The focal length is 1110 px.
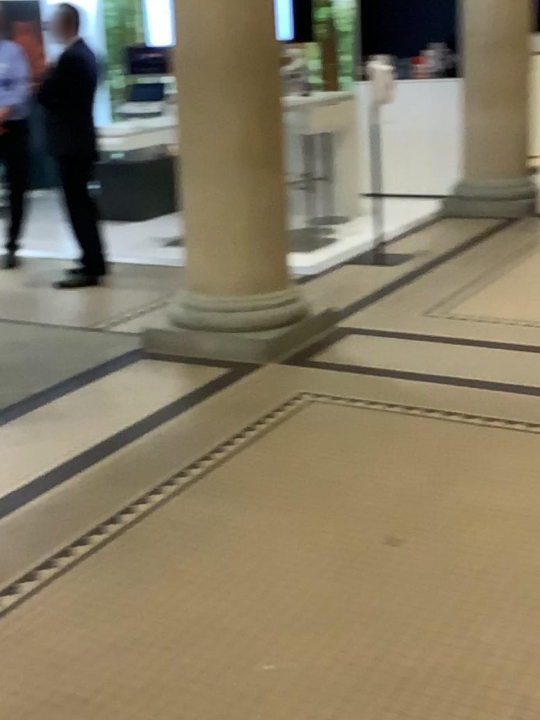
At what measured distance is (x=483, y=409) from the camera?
4.37 m

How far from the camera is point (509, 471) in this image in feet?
12.5

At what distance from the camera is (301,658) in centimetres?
277

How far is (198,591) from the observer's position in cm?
310

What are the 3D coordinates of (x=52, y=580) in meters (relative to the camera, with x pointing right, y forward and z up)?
(-0.61, 3.18, -0.62)

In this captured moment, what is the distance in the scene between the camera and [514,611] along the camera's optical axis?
2934mm

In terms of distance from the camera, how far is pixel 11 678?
272 cm

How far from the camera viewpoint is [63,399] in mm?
4720

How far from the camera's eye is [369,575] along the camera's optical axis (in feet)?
10.3

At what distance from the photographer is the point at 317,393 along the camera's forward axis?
4626mm
